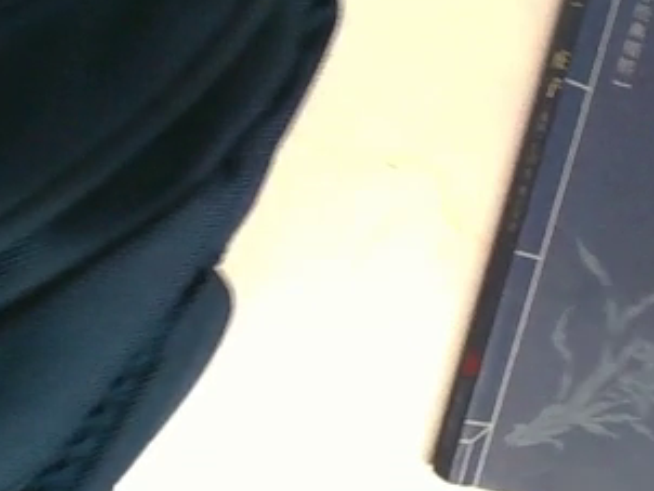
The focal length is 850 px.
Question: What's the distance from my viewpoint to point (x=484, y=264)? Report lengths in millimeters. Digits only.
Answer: 245

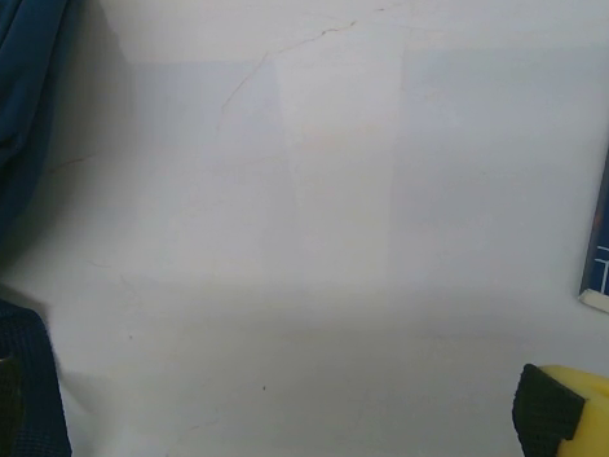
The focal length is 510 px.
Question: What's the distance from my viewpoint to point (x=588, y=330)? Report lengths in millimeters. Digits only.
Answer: 174

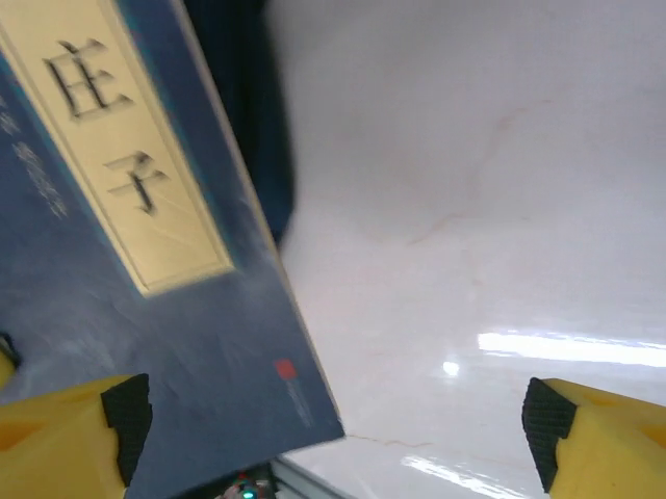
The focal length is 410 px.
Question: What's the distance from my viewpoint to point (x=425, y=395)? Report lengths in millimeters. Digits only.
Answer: 250

